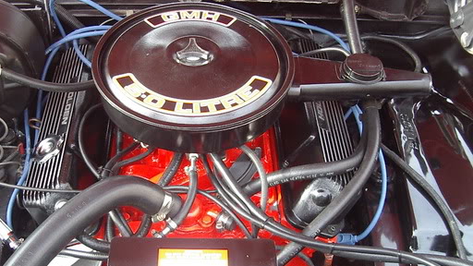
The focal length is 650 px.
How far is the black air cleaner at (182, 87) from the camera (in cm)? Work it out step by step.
Edges: (92, 74), (294, 74)
True span ≈ 36.0 cm
Span in the image = 294 - 92 = 202 px
Distance = focal length · true span / span in the image = 650 · 36.0 / 202 = 115.8 cm
